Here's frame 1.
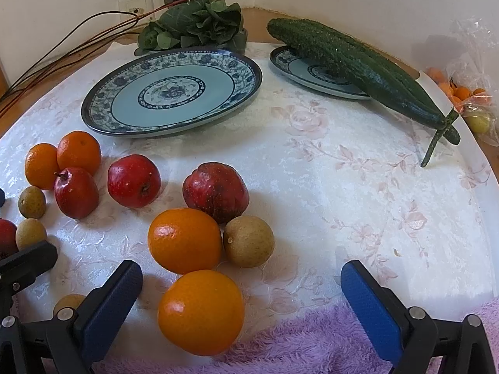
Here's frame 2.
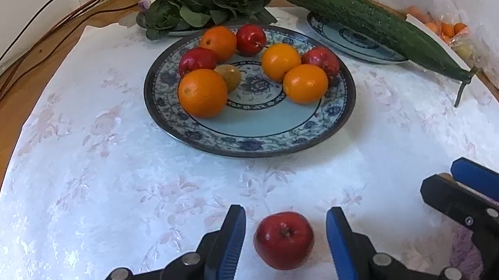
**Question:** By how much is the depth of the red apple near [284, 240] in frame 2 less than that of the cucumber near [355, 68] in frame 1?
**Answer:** 7.5 centimetres

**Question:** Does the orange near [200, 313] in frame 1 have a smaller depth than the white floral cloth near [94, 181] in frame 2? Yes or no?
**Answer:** yes

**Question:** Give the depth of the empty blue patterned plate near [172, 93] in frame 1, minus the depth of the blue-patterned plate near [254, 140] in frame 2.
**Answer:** 4.3 centimetres

